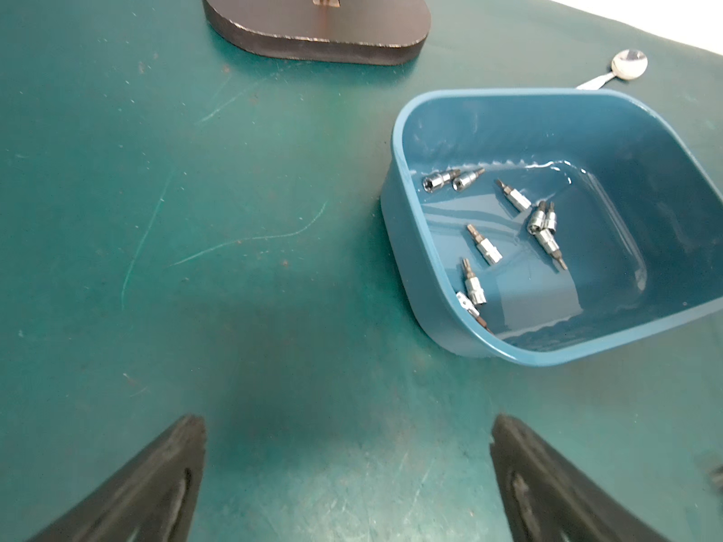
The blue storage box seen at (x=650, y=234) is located 296 millimetres from the end effector's fingertips.
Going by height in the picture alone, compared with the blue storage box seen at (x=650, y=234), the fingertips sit lower.
